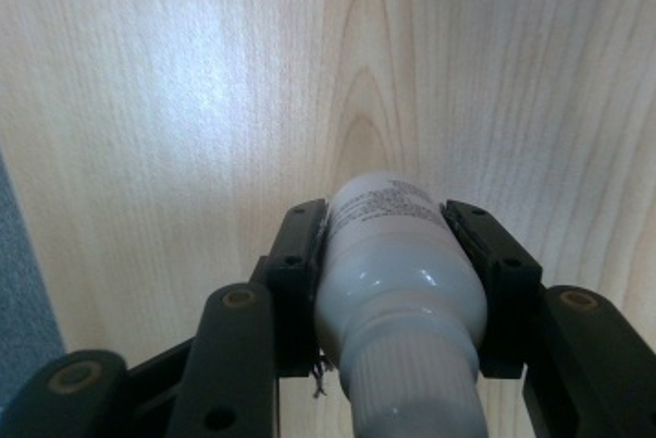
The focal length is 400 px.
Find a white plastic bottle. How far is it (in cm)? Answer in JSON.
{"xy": [401, 300], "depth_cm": 6.6}
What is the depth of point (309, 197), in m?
0.15
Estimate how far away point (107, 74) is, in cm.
12.9
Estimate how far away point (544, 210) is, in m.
0.15
